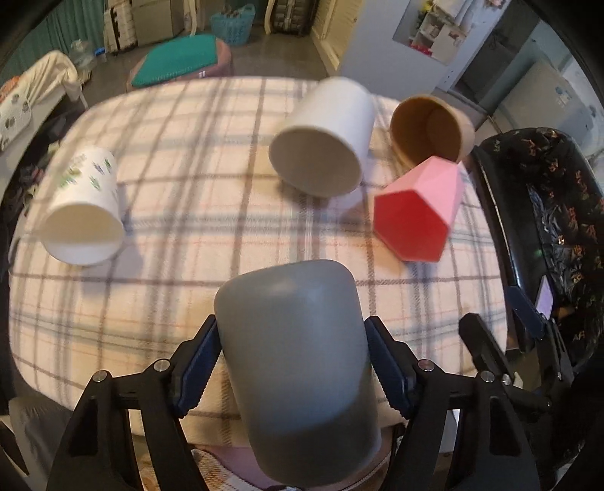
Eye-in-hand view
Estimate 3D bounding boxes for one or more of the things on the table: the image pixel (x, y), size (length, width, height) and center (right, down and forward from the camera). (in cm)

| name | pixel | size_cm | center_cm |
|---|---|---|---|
| white cup | [321, 149] | [9.1, 6.5, 6.8] | [2.0, -9.2, 17.5] |

